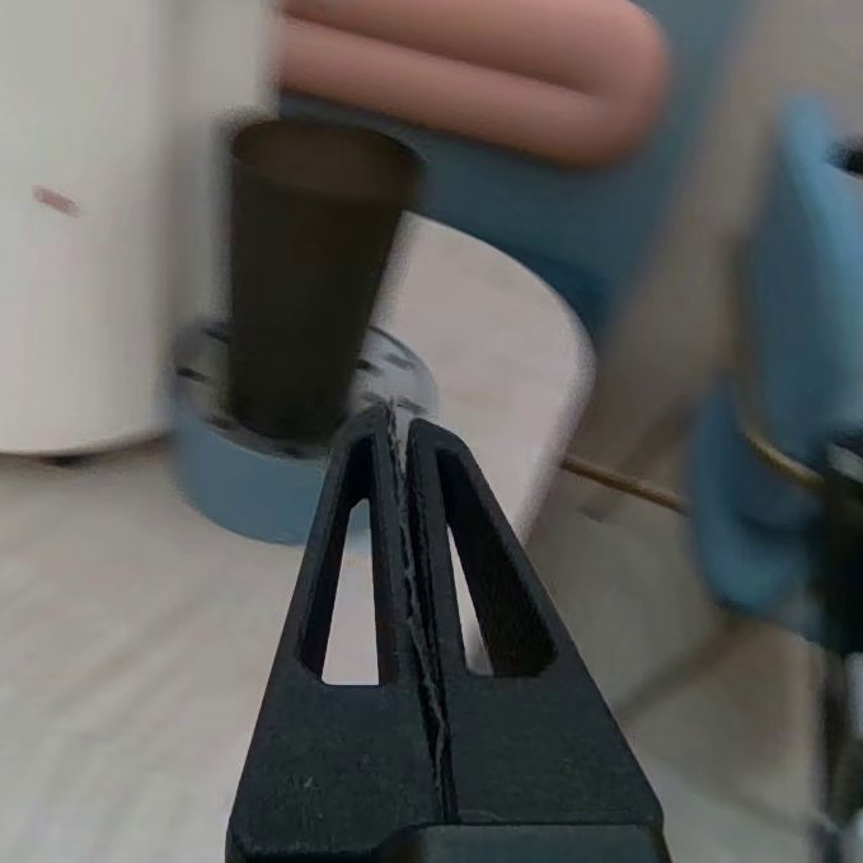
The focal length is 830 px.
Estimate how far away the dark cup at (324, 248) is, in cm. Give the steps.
Physical size ~ 13.0 cm
Edges: (321, 443), (327, 123)
Size in the image = sqrt((327 - 321)**2 + (443 - 123)**2) = 320 px
Distance from the camera = focal length * physical size / size in the image = 830 * 13.0 / 320 = 33.7 cm
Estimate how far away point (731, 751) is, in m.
1.18
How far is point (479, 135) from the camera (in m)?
1.21
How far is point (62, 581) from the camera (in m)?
0.35
